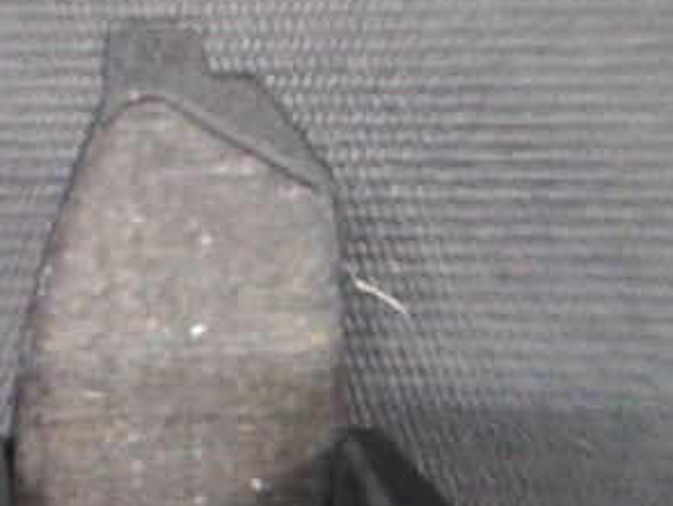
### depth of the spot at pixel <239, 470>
12.7 centimetres

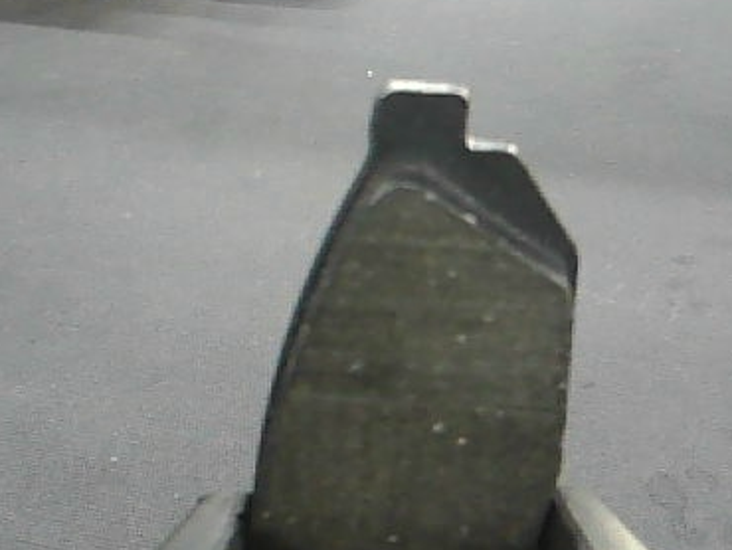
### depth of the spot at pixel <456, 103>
11.4 centimetres

